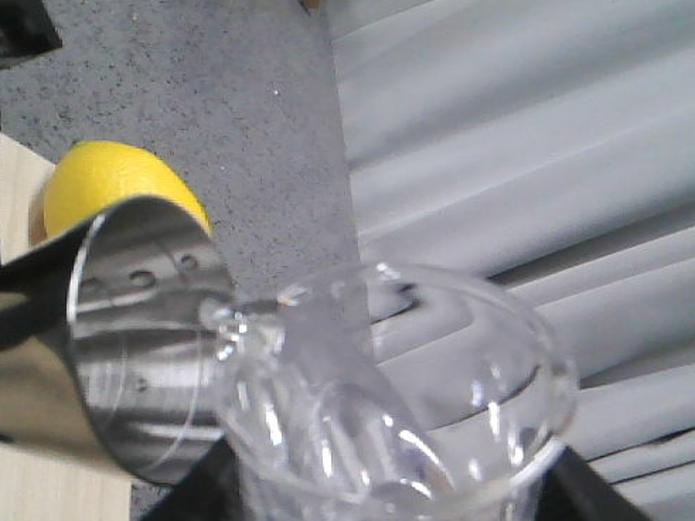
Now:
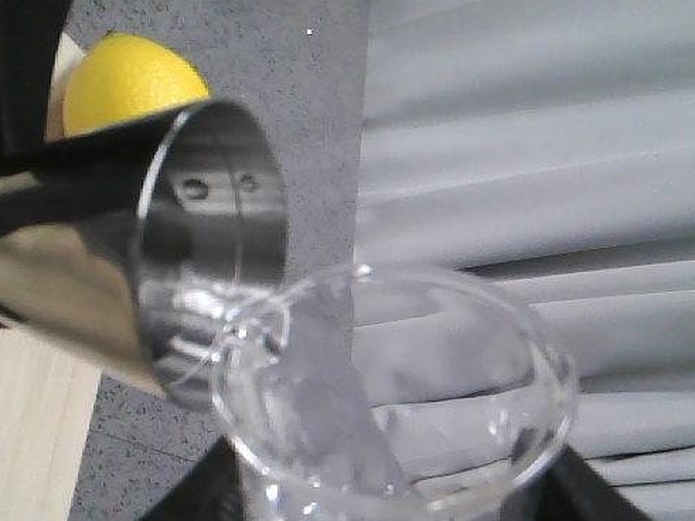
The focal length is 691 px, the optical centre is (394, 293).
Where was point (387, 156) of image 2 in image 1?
[378, 191]
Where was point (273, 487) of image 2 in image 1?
moved
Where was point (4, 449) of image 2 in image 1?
out of view
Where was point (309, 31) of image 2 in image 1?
[276, 92]
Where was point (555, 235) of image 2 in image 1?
[557, 231]
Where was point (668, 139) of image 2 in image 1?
[648, 112]
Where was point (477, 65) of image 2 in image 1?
[446, 84]
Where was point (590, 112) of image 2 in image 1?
[566, 103]
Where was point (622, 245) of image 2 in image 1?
[625, 226]
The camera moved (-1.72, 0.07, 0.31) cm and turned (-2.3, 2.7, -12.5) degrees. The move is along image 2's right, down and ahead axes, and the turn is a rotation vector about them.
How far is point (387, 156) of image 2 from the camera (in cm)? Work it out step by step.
In image 1: (378, 191)
Lens distortion: small
Without the rotation = (378, 191) rotated by (2.3, -2.7, 12.5) degrees = (371, 158)
Shift in x = 371 − 387 = -16 px
Pixels from centre = 371 − 394 = -23 px
Depth = (focal length × move right − pixels from centre × move ahead) / shift = (691 × (-1.72) − (-23) × 0.31) / (-16) = (-1188.52 − (-7.13)) / (-16) = -1181.39 / (-16) = 73.8 cm
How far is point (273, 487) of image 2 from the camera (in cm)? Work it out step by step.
In image 1: it moved, so can't triangulate
Depth by eye ≈ 8.8 cm
